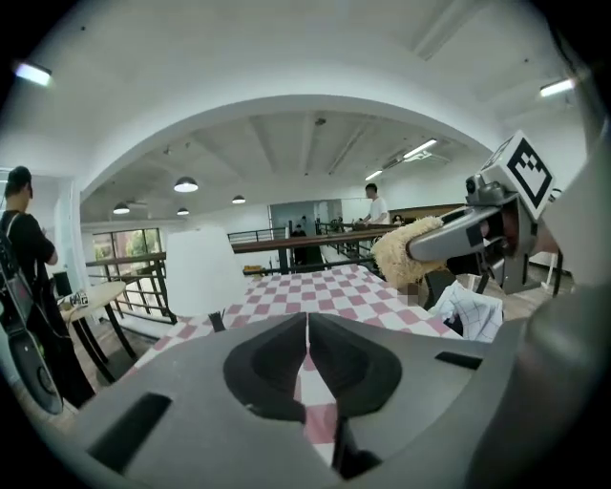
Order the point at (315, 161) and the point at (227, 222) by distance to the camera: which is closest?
point at (315, 161)
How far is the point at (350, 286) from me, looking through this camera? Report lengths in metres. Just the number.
0.74
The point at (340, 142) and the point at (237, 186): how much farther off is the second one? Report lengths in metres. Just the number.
2.05
